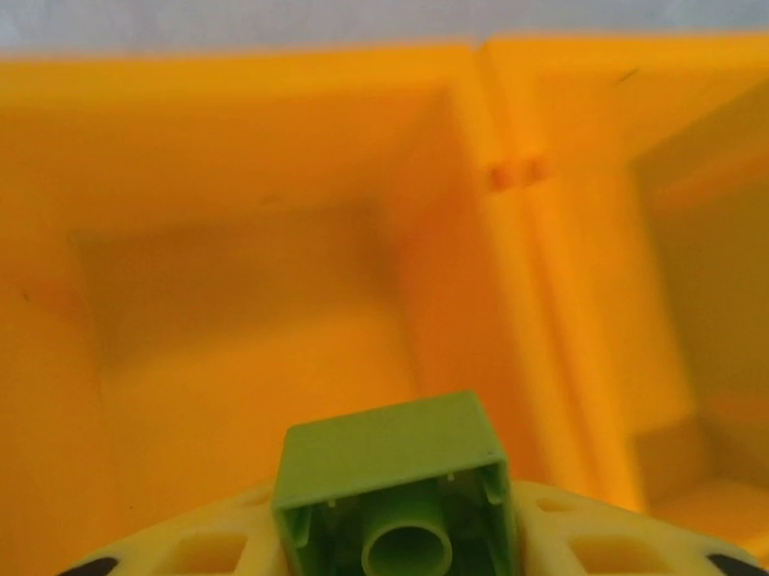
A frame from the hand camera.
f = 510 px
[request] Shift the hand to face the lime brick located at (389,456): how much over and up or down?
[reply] left by 0.3 cm, up by 2.3 cm
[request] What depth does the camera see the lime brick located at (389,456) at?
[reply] 7.2 cm
